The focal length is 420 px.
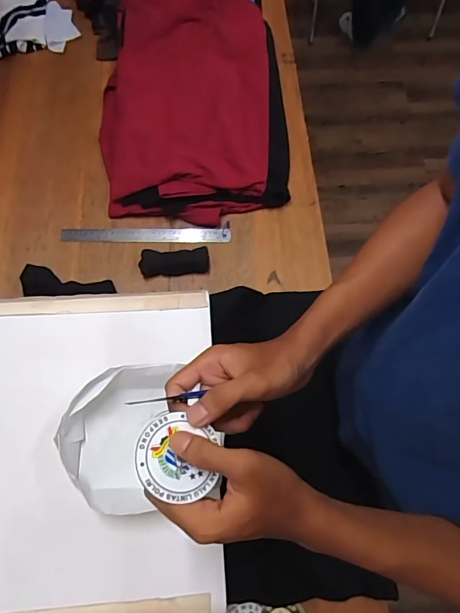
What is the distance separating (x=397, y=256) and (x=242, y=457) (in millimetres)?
248

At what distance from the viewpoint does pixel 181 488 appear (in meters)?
0.316

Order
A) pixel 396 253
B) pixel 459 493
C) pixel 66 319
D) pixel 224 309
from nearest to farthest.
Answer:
1. pixel 459 493
2. pixel 396 253
3. pixel 66 319
4. pixel 224 309

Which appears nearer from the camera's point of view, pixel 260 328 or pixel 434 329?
pixel 434 329

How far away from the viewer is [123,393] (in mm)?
542

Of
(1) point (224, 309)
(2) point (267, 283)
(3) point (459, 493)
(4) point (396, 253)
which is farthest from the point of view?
(2) point (267, 283)

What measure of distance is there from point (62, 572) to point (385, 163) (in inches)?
74.90

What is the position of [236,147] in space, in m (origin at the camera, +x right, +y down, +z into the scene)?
(0.014, -0.327, 0.867)

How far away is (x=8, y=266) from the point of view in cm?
78.6

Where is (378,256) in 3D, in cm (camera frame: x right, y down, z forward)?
(14.9, -5.0, 42.0)

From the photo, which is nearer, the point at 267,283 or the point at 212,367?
the point at 212,367

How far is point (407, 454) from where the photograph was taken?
40.4 centimetres

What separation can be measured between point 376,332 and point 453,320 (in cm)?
11.1

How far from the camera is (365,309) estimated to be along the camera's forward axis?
1.352 feet

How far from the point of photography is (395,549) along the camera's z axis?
0.323m

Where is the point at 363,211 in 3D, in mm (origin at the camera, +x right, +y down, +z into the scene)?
(561, -399, 1766)

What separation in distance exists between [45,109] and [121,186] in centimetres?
30.4

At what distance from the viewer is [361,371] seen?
0.494 m

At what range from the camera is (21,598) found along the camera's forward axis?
47.0 cm

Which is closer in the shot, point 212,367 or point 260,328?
point 212,367

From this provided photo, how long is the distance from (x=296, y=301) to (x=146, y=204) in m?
0.338

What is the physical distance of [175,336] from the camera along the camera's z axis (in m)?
0.589

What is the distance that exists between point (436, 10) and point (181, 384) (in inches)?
105.29
